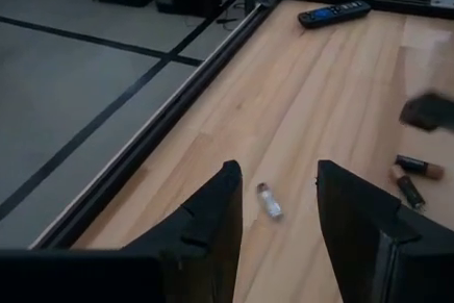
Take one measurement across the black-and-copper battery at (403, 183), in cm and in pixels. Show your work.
Real span ≈ 5.2 cm
Endpoints: (392, 167), (422, 208)
Apparent span = sqrt((422 - 392)^2 + (208 - 167)^2) = 51 px
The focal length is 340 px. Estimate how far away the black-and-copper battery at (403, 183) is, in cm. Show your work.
Distance from the camera = focal length * real span / apparent span = 340 * 5.2 / 51 = 34.7 cm
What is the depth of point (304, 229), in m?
0.329
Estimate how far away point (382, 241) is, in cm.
6.2
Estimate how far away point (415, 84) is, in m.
0.477
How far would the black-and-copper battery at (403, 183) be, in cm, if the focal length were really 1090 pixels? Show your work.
Distance from the camera = focal length * real span / apparent span = 1090 * 5.2 / 51 = 111.1 cm
